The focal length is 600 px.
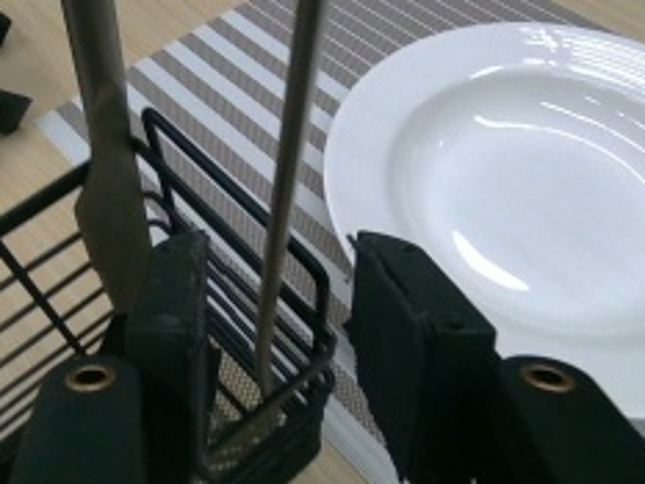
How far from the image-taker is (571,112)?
330 millimetres

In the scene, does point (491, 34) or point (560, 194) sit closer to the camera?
point (560, 194)

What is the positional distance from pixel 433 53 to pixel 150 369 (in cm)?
28.7

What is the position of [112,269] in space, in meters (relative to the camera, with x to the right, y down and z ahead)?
(-0.063, 0.008, 0.173)

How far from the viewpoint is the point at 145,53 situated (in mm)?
363

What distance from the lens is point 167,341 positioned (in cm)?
7.1

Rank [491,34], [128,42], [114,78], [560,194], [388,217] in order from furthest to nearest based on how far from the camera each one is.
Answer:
[128,42] > [491,34] > [560,194] > [388,217] > [114,78]

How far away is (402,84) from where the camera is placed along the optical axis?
1.029 feet

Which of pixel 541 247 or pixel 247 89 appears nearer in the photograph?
pixel 541 247

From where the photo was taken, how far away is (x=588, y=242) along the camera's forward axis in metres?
0.295

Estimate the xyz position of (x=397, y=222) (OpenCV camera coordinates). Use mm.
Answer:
(32, -9, 276)

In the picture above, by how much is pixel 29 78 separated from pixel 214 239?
171 mm

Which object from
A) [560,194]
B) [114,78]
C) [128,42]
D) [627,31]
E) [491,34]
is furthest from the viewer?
[627,31]

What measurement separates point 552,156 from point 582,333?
3.93 inches

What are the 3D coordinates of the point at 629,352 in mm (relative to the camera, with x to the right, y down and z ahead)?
(113, 42, 245)

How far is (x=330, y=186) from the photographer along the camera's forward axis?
0.270 meters

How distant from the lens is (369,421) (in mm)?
250

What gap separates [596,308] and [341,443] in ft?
0.407

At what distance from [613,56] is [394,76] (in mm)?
111

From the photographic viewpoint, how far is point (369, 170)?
28.4 centimetres

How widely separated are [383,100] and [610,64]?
11.7 cm

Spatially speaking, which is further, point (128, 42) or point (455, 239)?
point (128, 42)

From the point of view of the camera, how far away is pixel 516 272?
0.284 m
